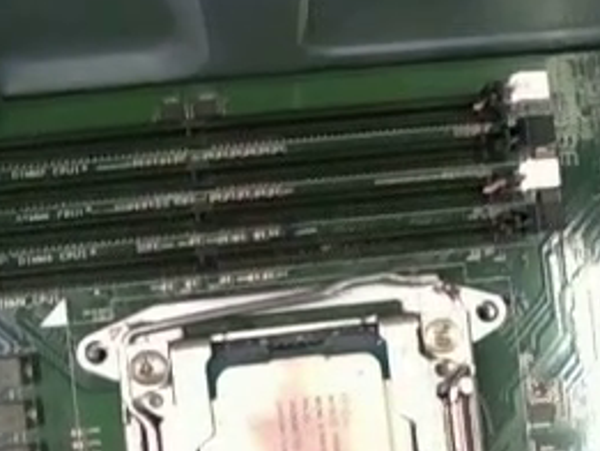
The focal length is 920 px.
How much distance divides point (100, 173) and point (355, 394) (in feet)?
0.264

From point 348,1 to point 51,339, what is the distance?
0.104 metres

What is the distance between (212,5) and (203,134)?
37mm

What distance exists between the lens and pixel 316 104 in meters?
0.230

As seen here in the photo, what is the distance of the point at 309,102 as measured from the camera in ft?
0.754

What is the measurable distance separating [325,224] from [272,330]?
0.030 metres

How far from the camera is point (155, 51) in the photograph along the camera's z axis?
21.8 cm

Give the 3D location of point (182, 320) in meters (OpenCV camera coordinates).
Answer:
(-0.028, 0.023, 0.216)

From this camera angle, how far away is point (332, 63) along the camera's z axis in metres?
0.229

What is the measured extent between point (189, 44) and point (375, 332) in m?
0.079

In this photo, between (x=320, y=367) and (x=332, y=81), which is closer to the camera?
(x=320, y=367)

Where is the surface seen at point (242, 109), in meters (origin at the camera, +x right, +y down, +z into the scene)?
(-0.014, -0.028, 0.230)

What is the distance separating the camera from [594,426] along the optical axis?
0.219 m

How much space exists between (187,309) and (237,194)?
0.100 ft

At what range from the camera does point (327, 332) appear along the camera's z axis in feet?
0.709

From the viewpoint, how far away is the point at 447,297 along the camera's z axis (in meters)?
0.220

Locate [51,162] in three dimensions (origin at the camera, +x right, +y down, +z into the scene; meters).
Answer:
(-0.059, -0.015, 0.225)

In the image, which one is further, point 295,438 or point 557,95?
point 557,95

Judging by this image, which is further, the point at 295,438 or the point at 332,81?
the point at 332,81

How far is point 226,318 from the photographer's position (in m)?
0.220

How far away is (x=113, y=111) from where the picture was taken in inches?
9.02
